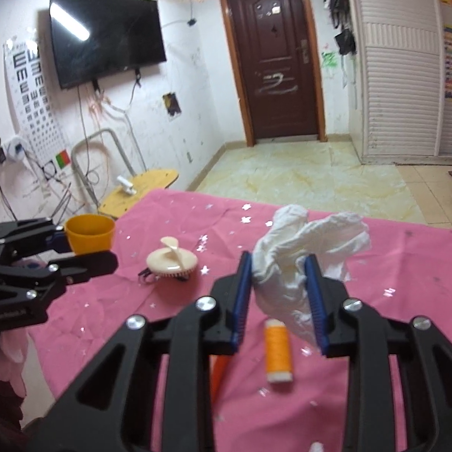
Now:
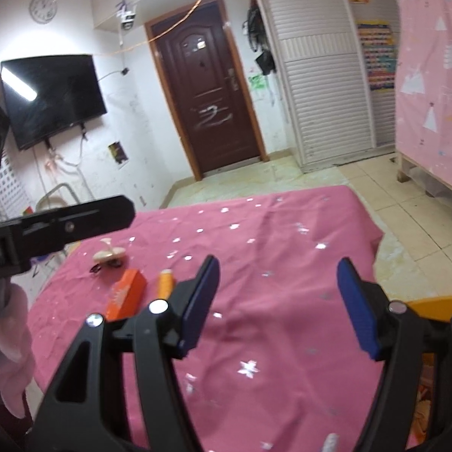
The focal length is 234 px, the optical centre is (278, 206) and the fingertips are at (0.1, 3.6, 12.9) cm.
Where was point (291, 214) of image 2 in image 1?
[430, 263]
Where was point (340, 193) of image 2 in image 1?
out of view
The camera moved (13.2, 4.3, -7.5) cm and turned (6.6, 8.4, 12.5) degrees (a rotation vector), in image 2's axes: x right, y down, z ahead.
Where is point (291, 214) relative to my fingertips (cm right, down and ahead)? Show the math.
Same point in image 1: (430, 263)
Lens distortion: too large to triangulate
Estimated depth ≈ 30.7 cm
Right of the camera = (x - centre x) · depth / focal length = (291 - 278) · 30.7 / 234 = 1.7 cm
Down from the camera = (y - centre y) · depth / focal length = (214 - 206) · 30.7 / 234 = 1.0 cm
Offset = (right, down, depth) - fingertips = (1.7, 1.0, 30.7) - (0.1, 3.6, 12.9) = (1.6, -2.6, 17.8) cm
Would the fingertips close on that exact spot? no
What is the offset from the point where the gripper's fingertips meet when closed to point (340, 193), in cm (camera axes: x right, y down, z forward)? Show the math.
Same point in image 1: out of view, so can't triangulate
Estimated depth ≈ 32.2 cm
Right of the camera ≈ 8.8 cm
Down from the camera ≈ -1.8 cm
Offset = (right, down, depth) - fingertips = (8.8, -1.8, 32.2) - (0.1, 3.6, 12.9) = (8.7, -5.4, 19.3) cm
Would the fingertips close on that exact spot? no
